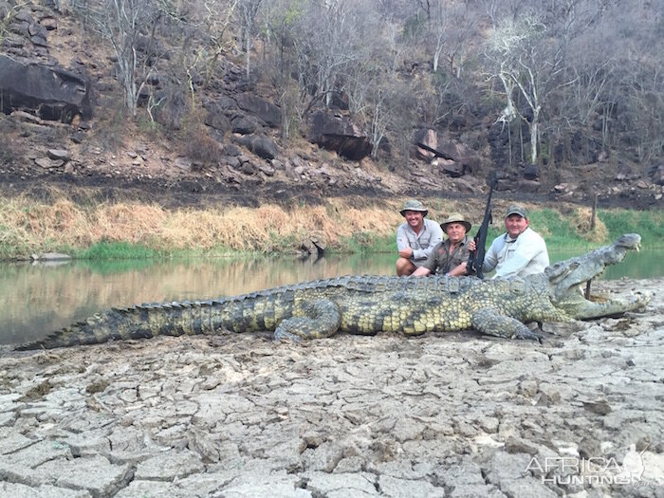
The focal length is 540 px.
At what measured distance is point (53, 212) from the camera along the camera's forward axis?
15.6 m

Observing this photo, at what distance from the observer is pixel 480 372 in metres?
3.39

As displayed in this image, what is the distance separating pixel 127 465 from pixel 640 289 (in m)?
8.48

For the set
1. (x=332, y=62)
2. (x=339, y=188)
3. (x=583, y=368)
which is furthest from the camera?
(x=332, y=62)

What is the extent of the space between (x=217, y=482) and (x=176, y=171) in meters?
21.3

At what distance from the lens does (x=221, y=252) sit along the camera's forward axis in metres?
17.3

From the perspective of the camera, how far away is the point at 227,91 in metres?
29.2

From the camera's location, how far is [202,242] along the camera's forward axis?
1725 centimetres

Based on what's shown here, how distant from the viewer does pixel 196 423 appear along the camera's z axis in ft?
8.57

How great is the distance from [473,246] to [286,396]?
4.21m

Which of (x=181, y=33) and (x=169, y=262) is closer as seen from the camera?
(x=169, y=262)

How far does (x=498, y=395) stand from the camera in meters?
2.86

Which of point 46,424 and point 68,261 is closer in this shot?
point 46,424

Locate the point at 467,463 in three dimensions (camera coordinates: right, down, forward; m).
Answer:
(0.52, 0.83, 2.09)

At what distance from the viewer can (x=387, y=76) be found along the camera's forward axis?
3469cm

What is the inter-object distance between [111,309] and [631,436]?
15.3ft

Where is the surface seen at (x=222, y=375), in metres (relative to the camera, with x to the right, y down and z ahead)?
(-0.70, 0.81, 3.45)

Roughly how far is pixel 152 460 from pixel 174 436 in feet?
0.82

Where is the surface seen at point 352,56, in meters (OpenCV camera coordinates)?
(1.13, -10.69, 29.89)

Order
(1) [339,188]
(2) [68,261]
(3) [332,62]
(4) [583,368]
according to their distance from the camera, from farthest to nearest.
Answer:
(3) [332,62] > (1) [339,188] > (2) [68,261] > (4) [583,368]

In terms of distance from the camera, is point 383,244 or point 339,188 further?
point 339,188

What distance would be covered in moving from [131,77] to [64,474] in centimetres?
2539

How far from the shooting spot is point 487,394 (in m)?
2.89
